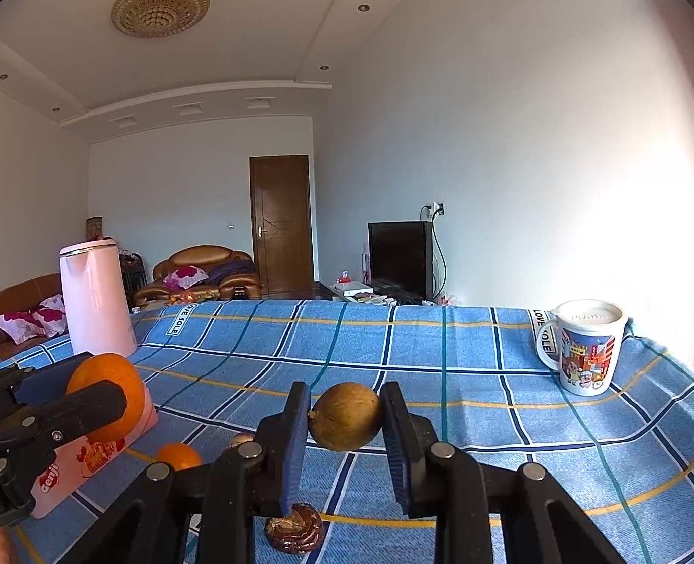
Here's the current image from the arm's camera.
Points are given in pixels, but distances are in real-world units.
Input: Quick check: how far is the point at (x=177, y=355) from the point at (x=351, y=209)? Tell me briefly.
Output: Roughly 2.87 m.
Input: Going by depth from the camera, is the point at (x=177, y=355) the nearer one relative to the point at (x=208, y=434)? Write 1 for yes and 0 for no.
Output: 0
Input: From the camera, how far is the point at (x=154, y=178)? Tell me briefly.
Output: I'd say 3.64 m.
